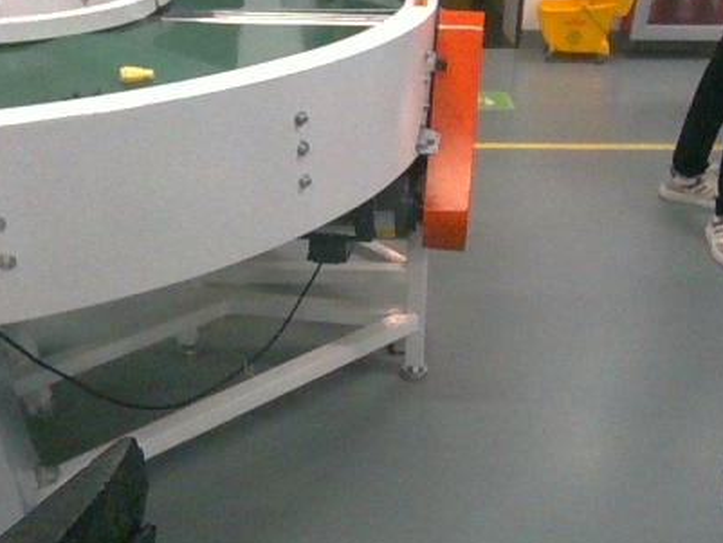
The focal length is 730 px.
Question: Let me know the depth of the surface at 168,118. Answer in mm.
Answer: 852 mm or so.

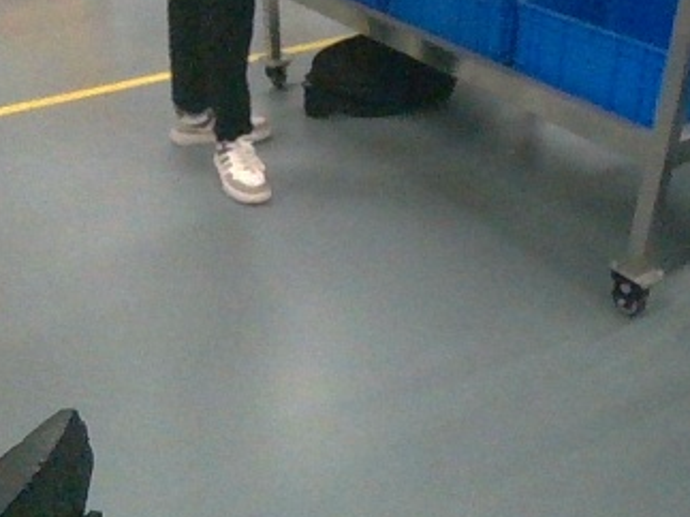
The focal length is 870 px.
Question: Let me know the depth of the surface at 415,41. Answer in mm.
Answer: 2132 mm or so.

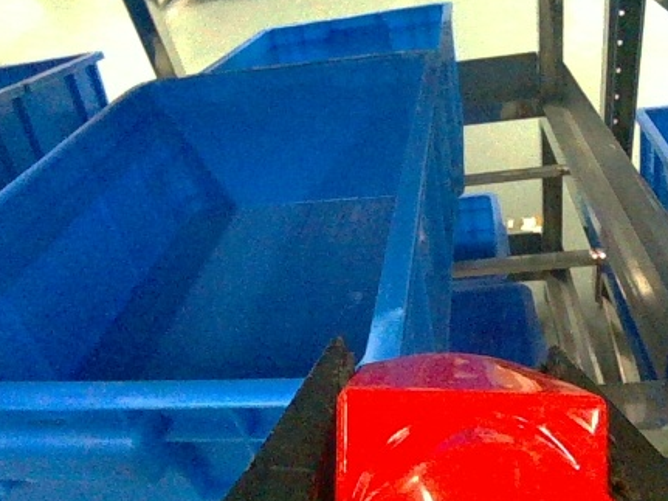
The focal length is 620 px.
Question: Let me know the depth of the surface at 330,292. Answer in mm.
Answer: 583 mm or so.

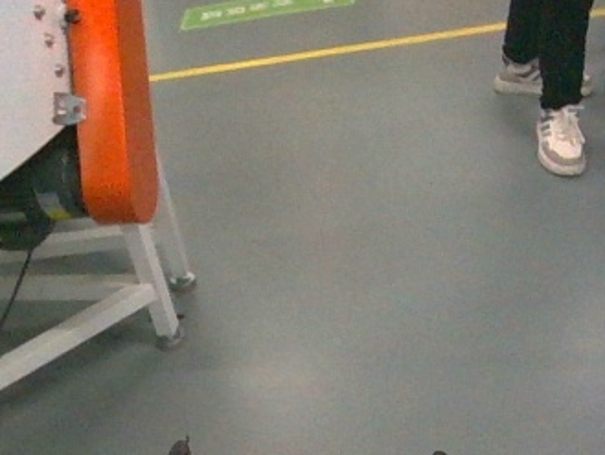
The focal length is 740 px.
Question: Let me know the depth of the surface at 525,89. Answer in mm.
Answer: 2430 mm or so.

